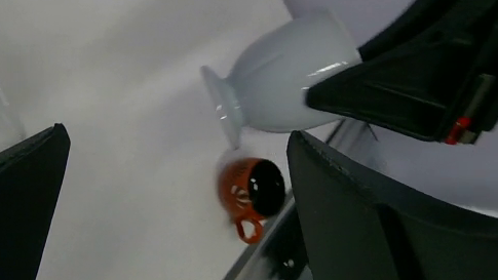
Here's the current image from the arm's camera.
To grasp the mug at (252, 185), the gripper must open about 84mm.
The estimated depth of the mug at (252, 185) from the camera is 500mm.
